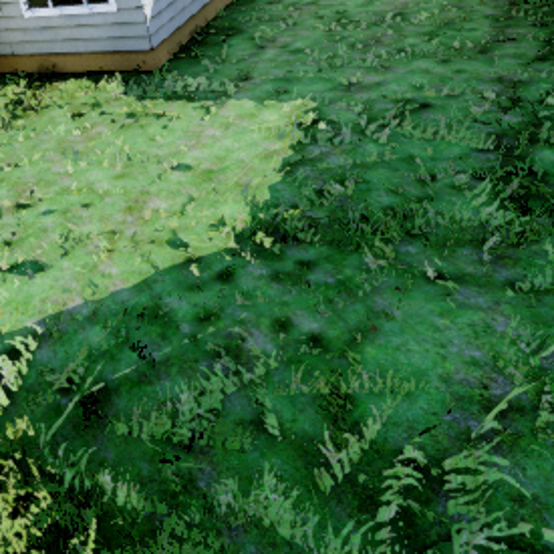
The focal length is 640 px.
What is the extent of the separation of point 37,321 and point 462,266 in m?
3.86

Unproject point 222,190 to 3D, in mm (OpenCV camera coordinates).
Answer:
(-639, -1014, 7402)

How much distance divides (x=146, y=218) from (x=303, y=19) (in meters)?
6.81

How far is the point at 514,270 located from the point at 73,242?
14.0 feet

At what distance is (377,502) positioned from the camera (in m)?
4.68

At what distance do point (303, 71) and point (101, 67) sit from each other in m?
3.68

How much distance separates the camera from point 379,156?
7720mm

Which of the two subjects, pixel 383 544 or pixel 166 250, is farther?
pixel 166 250

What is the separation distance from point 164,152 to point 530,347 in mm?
4933

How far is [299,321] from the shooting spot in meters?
5.71

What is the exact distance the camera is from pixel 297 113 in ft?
28.9

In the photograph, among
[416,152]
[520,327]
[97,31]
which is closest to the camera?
[520,327]

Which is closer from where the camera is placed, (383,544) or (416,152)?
(383,544)

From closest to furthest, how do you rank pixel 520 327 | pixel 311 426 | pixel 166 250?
1. pixel 311 426
2. pixel 520 327
3. pixel 166 250

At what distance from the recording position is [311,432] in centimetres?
500

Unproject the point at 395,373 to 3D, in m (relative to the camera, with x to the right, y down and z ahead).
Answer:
(0.83, 0.67, 5.26)

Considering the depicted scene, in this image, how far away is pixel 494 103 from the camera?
8.46 metres

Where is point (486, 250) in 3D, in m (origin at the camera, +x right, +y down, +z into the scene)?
(1.77, -0.29, 6.15)

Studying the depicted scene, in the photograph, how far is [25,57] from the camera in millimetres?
11167

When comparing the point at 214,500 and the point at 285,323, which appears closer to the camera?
the point at 214,500

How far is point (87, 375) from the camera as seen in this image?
18.0 ft

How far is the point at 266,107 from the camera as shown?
29.8 feet

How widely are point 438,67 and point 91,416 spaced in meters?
7.06
